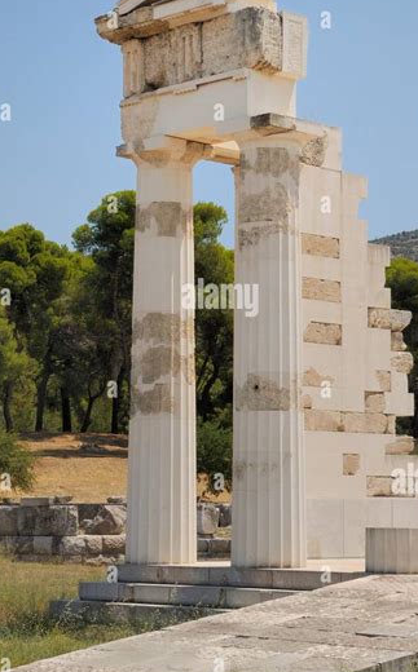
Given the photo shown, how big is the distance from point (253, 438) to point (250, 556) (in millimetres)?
1259

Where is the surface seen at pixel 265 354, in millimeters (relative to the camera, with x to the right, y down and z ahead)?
(619, 204, 14160)

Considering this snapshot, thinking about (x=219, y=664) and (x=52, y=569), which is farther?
(x=52, y=569)

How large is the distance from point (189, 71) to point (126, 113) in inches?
42.0

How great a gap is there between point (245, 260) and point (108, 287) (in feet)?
119

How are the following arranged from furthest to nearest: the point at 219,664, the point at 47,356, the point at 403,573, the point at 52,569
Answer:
the point at 47,356, the point at 52,569, the point at 403,573, the point at 219,664

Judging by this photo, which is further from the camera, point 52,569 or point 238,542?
point 52,569

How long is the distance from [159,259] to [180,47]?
248 cm

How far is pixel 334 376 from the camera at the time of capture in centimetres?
1613

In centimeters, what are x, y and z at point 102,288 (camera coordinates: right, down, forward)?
(-409, -182, 5028)

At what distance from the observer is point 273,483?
45.9 feet

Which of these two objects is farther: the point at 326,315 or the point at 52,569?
the point at 52,569

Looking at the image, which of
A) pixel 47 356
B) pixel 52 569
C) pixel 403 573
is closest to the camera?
pixel 403 573

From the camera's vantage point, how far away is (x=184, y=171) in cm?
1546

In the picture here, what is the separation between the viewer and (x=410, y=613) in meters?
10.9

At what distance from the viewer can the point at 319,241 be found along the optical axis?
1616 centimetres

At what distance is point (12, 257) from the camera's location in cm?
5206

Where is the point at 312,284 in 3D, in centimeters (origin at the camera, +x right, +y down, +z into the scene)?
(127, -63, 1599)

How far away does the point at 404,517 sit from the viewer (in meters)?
16.4

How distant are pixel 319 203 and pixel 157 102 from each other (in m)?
2.44

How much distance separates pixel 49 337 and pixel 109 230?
560cm

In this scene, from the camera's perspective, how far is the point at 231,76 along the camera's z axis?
14378 millimetres

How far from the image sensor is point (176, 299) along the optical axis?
15.2 meters
